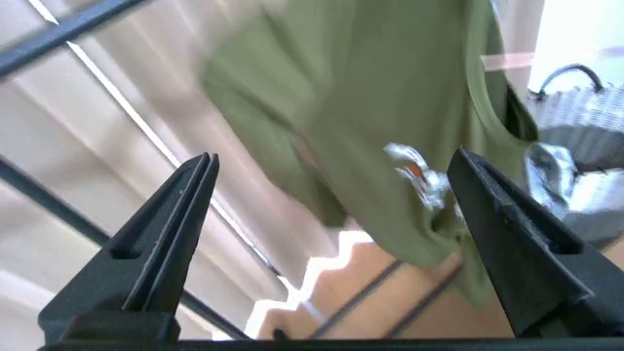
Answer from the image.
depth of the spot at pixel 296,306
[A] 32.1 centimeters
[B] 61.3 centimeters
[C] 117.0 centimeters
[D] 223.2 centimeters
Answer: C
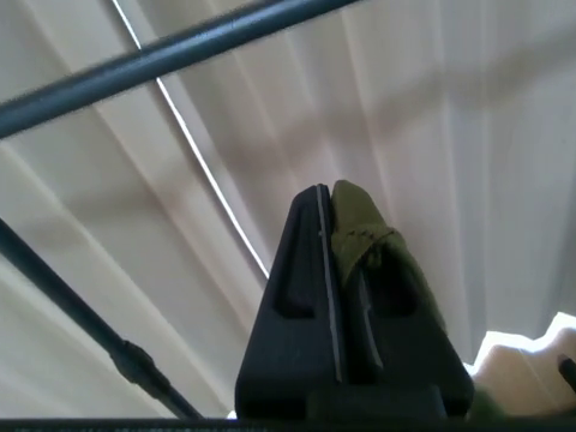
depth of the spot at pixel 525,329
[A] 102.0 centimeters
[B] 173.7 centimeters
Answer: A
